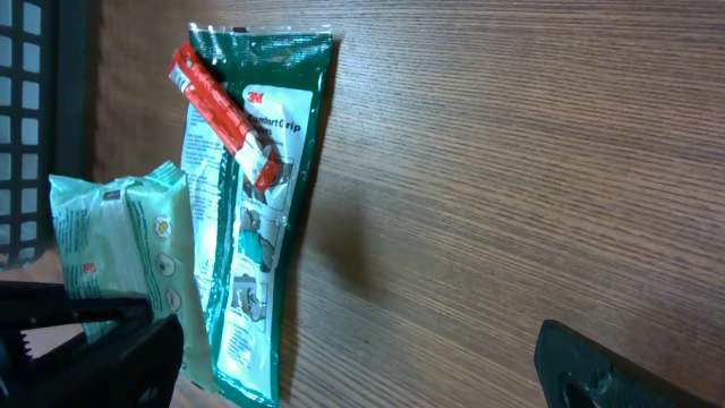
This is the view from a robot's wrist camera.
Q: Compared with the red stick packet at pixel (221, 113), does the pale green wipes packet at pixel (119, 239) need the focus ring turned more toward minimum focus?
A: yes
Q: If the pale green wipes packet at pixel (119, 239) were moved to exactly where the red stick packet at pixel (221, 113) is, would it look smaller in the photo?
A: yes
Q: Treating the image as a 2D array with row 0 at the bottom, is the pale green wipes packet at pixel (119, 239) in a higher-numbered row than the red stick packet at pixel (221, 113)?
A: no
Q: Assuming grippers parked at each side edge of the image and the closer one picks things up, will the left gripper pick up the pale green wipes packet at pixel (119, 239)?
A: yes
